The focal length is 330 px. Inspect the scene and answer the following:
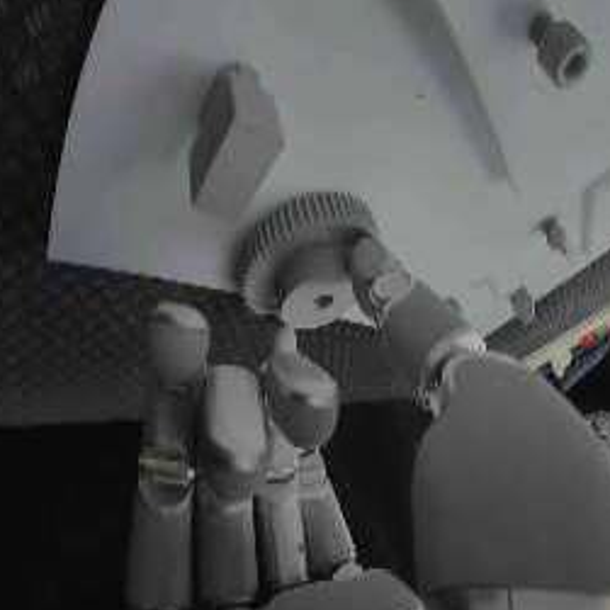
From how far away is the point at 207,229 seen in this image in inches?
4.49

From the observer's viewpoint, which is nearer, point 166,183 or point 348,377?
point 166,183

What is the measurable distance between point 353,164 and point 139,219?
72mm

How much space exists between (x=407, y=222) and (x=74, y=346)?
0.521 feet

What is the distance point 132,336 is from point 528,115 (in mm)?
179

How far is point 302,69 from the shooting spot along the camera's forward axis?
81 millimetres

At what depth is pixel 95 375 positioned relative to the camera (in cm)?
15.6

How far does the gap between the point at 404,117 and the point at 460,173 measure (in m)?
0.042

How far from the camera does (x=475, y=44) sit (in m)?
0.069

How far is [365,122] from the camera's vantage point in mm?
98

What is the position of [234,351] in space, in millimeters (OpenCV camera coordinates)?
(-41, 21, 190)

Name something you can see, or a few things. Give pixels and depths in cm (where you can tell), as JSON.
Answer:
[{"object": "round peg", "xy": [560, 47]}, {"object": "small toothed gear", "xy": [295, 256], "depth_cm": 11.9}, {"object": "block", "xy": [234, 134], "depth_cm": 6.1}]

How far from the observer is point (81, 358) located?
0.466ft

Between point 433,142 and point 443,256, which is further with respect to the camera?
point 443,256

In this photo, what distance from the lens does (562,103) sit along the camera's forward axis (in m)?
0.090

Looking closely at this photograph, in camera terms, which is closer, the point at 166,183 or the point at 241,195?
the point at 241,195

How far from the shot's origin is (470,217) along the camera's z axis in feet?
0.500

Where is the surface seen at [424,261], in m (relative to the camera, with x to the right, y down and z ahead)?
(0.065, -0.021, 0.173)
